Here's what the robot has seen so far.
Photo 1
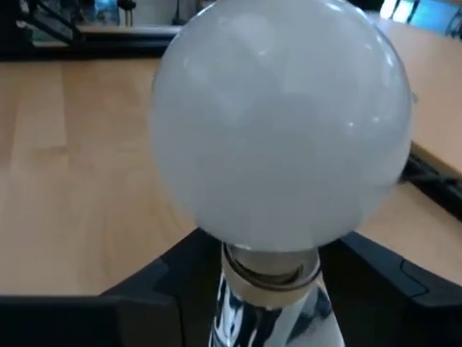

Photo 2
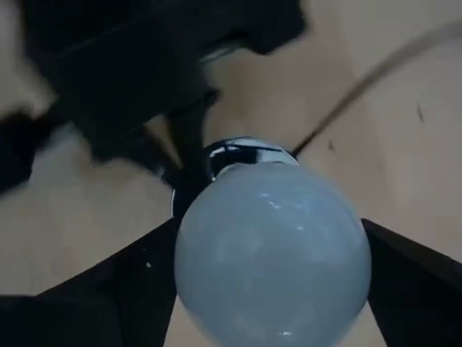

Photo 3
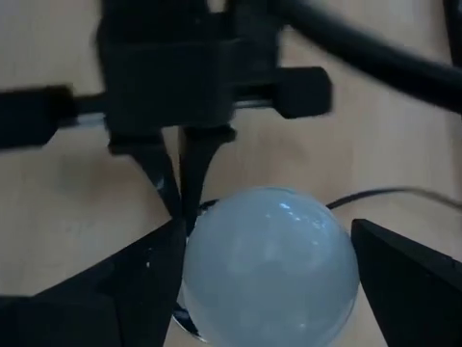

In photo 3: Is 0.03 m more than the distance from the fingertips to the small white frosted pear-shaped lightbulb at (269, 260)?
Yes.

